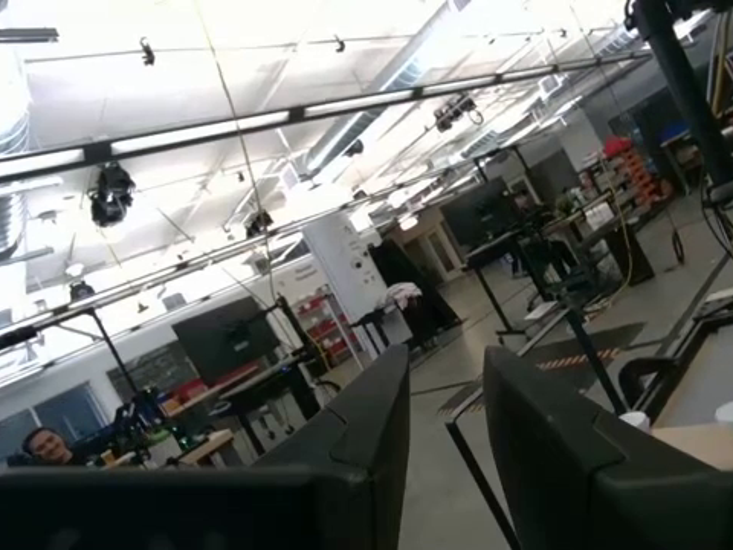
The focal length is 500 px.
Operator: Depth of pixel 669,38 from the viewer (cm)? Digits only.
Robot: 79
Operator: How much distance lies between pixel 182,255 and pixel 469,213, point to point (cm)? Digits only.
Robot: 275
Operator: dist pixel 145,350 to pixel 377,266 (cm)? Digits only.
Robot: 228
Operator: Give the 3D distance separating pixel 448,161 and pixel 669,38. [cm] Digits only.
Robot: 434
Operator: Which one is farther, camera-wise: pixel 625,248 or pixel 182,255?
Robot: pixel 182,255
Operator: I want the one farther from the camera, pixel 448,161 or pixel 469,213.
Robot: pixel 448,161
